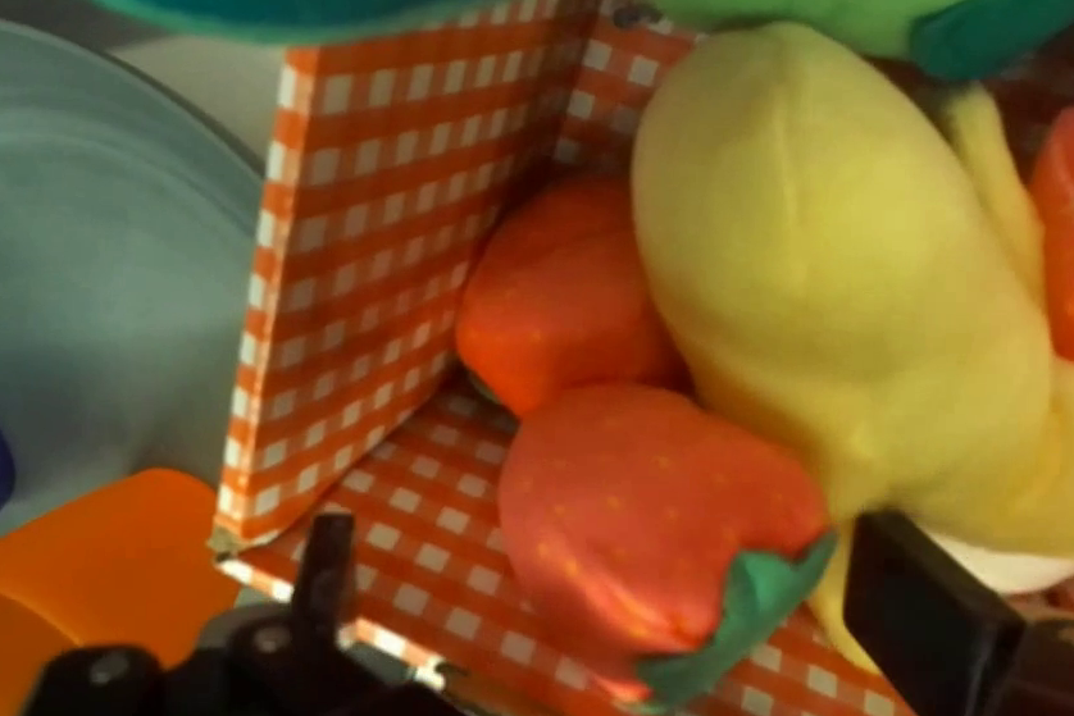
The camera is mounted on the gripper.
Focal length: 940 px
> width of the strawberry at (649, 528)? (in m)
Close to 0.052 m.
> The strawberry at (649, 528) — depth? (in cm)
Its depth is about 14.0 cm.
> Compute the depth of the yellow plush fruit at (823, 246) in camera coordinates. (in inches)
5.0 in.
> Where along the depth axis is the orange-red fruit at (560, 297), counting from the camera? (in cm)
It's 17.1 cm away.
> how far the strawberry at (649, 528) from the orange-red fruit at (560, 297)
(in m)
Just about 0.050 m.
